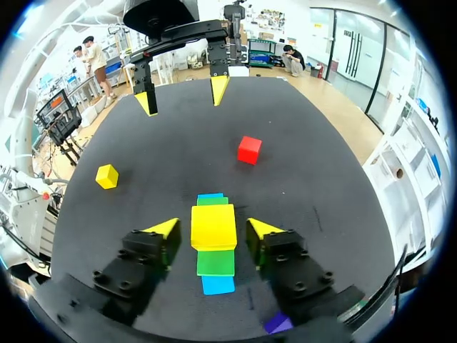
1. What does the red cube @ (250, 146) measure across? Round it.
Looks like 3 centimetres.
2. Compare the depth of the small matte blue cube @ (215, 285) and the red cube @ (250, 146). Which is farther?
The red cube is the farther one.
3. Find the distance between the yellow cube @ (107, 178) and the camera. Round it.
20 centimetres.
